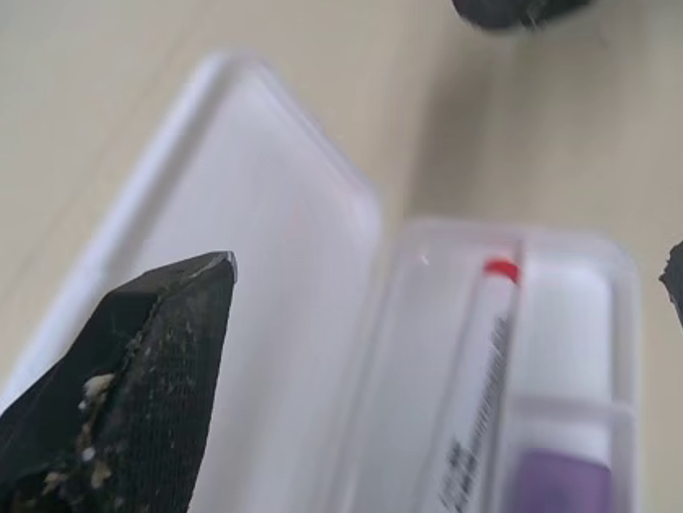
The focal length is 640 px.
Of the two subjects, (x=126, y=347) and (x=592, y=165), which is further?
(x=592, y=165)

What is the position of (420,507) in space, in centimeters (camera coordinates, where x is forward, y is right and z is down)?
(19.6, 2.4, 7.5)

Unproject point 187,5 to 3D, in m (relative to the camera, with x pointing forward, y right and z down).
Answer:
(0.376, -0.090, -0.147)

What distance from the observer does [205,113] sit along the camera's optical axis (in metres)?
0.177

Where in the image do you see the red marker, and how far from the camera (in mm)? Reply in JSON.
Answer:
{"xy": [465, 442], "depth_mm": 204}

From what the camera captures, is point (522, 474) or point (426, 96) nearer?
point (522, 474)

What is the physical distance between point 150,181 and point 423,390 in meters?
0.112

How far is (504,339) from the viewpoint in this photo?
21.9cm

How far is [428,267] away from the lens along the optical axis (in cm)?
24.0

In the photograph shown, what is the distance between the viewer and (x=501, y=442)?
0.201 metres

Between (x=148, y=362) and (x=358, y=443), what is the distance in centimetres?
14.4

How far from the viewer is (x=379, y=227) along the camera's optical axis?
25.2 centimetres

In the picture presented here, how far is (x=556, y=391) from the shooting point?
8.12 inches

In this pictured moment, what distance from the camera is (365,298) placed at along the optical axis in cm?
23.4

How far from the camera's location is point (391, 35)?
32.1 centimetres

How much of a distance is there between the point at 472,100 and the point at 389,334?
12.1cm

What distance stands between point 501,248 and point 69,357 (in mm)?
190

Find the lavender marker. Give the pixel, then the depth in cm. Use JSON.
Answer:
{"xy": [560, 474], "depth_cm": 19.2}

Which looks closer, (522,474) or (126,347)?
(126,347)
